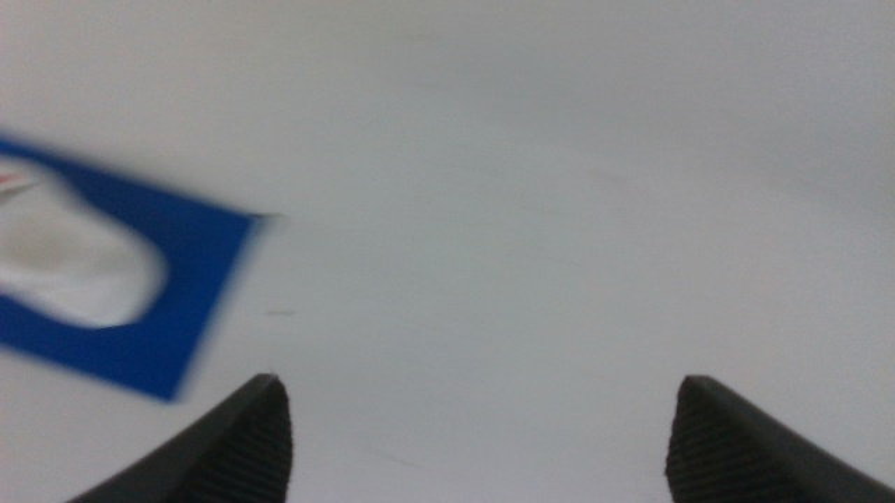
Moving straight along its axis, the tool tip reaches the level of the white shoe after 20 cm.
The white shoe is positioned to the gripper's left.
